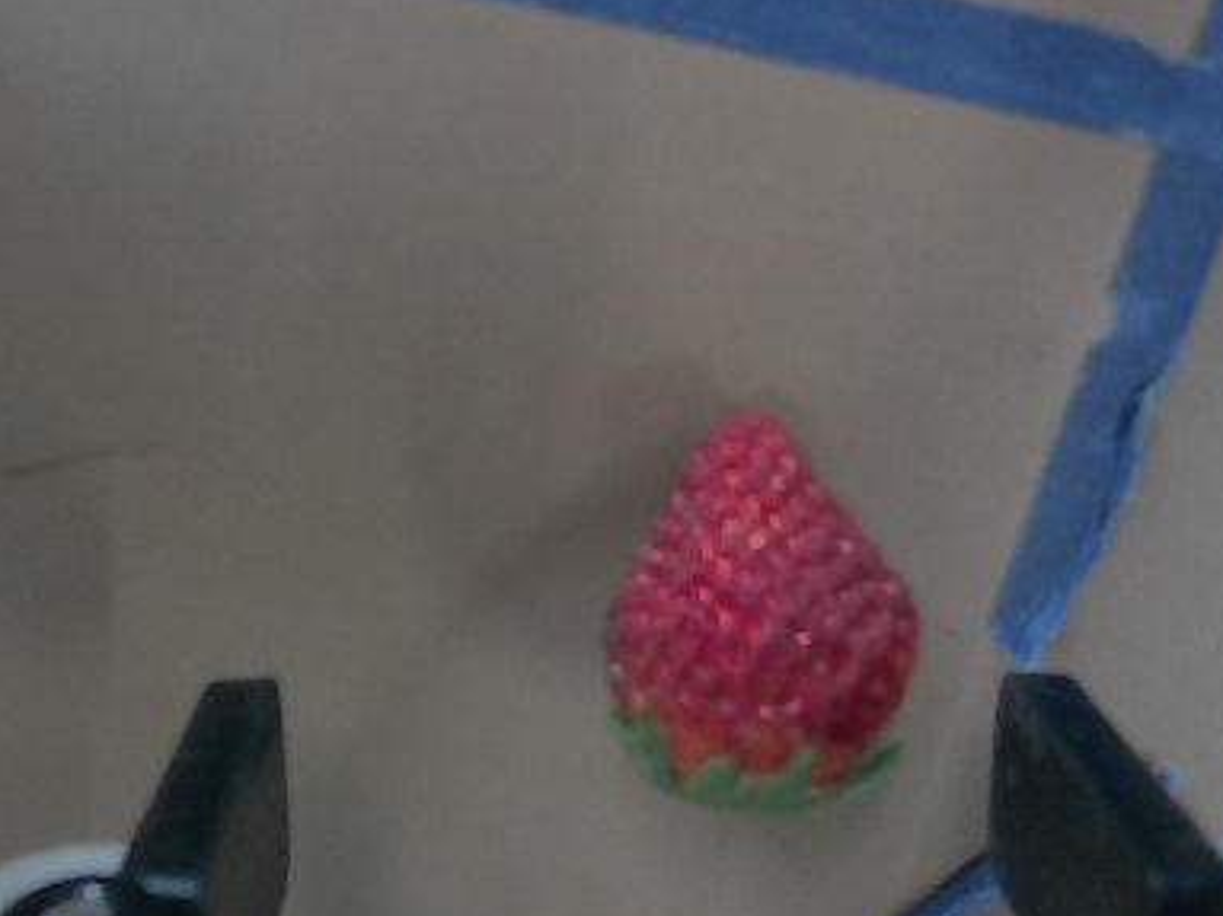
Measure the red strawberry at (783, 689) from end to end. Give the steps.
Real span ≈ 3.0 cm
Edge pixels: (657, 525), (854, 781)
Span in the image = √((854 − 657)² + (781 − 525)²) = 323 px
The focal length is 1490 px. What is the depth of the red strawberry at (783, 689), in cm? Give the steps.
Distance from the camera = focal length × real span / span in the image = 1490 × 3.0 / 323 = 13.8 cm
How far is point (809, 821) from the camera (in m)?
0.17
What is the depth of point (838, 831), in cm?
17.1
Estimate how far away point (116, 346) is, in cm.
15.3
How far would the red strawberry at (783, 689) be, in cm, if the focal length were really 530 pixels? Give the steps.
Distance from the camera = focal length × real span / span in the image = 530 × 3.0 / 323 = 4.9 cm
